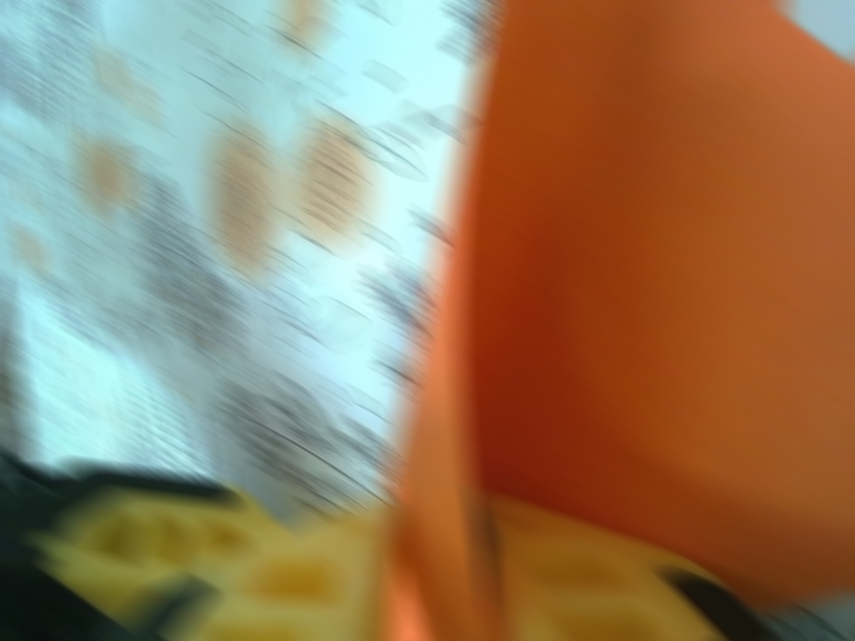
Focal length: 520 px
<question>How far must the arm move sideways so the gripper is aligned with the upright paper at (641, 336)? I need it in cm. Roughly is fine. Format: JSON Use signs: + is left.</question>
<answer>{"left_cm": -3}</answer>
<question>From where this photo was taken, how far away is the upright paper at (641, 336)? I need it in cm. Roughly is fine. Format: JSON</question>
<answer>{"estimate_cm": 7}</answer>
